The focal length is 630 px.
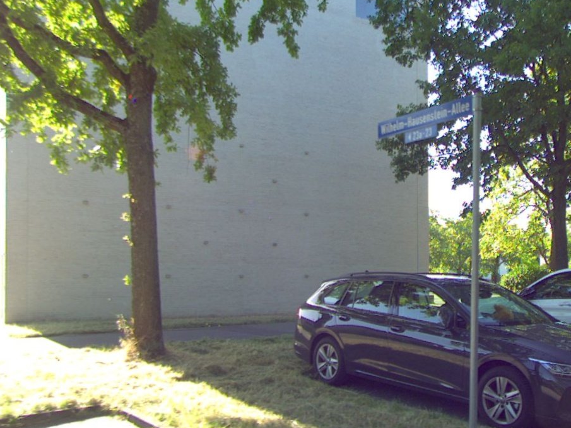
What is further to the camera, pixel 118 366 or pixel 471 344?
pixel 118 366

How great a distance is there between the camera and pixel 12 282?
759 inches

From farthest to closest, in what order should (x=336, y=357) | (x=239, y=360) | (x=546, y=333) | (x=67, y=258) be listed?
(x=67, y=258) > (x=239, y=360) > (x=336, y=357) > (x=546, y=333)

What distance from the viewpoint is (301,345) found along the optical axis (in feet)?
28.4

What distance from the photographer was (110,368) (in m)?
8.06

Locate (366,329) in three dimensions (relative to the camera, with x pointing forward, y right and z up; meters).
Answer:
(7.35, 0.98, -1.33)

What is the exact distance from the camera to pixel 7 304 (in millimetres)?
19124

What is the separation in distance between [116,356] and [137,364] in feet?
2.02

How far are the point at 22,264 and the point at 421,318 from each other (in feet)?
51.8

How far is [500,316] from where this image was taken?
6446mm

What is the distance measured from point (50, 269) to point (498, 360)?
16463 millimetres

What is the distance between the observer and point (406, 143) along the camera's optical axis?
16575 millimetres

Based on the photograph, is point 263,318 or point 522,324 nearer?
point 522,324

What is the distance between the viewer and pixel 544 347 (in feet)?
18.5

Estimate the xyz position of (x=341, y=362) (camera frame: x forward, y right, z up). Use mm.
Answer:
(7794, 708, -1819)

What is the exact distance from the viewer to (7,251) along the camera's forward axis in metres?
19.3

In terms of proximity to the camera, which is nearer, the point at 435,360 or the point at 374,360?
the point at 435,360

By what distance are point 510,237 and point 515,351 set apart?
27564 mm

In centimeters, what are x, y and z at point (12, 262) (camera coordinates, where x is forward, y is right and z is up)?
(1933, -811, -143)

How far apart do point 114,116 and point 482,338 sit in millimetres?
6260

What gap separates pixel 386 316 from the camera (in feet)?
23.7

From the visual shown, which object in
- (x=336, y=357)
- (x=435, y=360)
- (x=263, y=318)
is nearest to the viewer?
(x=435, y=360)

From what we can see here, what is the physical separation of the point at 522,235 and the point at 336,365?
29.1 m
